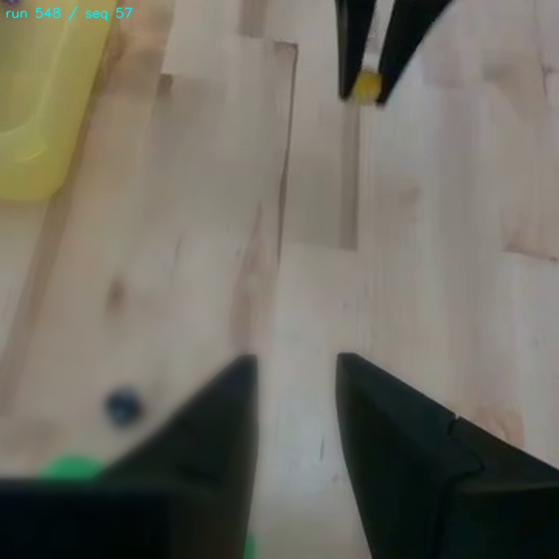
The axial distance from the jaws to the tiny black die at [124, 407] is 9.8 centimeters.
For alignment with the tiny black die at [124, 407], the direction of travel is left.
